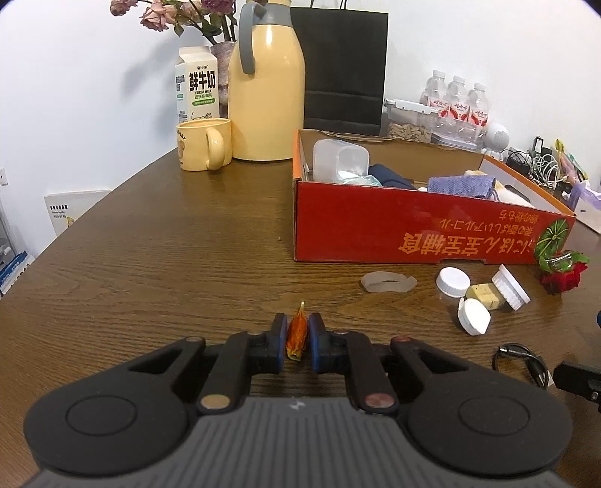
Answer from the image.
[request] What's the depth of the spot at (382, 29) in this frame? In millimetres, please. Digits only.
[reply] 422
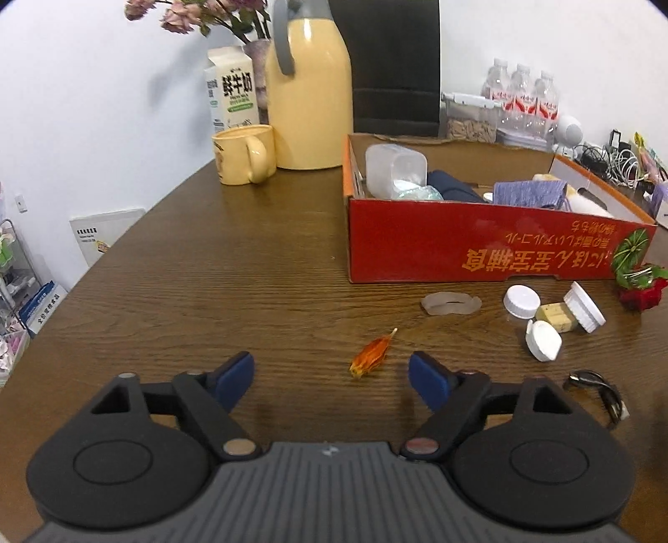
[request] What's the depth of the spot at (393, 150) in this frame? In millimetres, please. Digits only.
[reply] 295
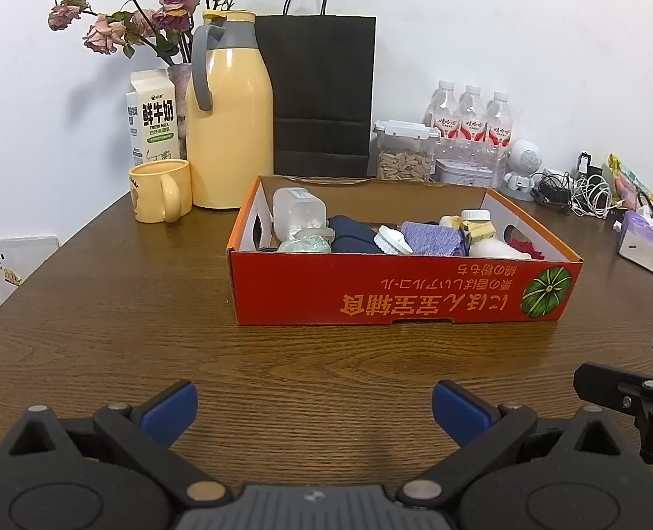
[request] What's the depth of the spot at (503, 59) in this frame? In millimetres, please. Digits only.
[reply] 654
